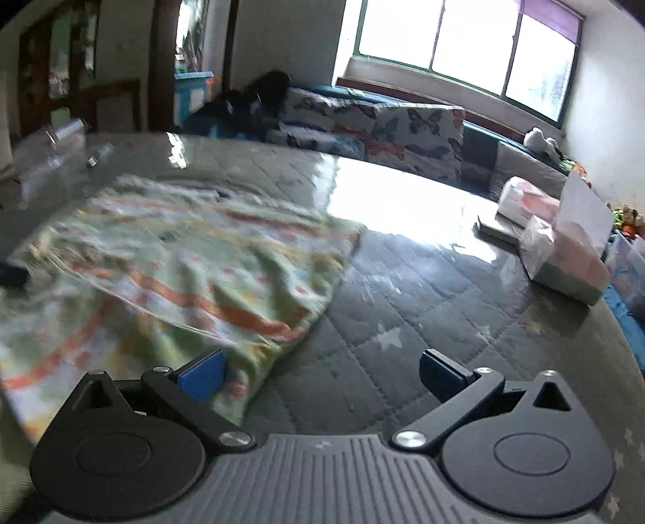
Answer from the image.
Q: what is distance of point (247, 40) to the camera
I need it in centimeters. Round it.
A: 161 centimeters.
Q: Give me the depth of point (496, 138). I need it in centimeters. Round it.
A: 156 centimeters.
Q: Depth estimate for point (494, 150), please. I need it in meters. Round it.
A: 1.60 meters.
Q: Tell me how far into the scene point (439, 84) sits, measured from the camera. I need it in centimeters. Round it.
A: 201 centimeters.
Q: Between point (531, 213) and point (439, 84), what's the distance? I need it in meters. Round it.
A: 2.32 meters.
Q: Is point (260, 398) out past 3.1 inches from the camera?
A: Yes.
